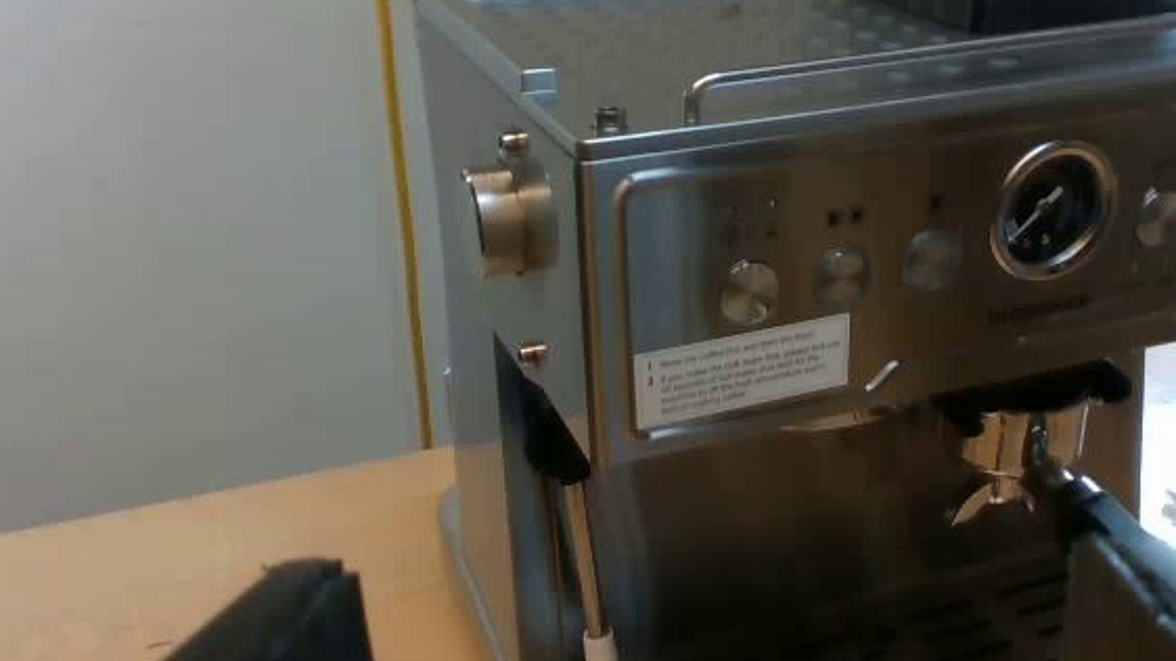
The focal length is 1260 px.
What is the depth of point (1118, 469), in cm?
59.7
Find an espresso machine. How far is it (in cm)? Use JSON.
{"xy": [825, 231], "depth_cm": 35.3}
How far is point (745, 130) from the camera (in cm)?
33.3
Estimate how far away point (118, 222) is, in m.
1.164
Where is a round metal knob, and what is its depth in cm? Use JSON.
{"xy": [752, 283], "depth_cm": 35.2}
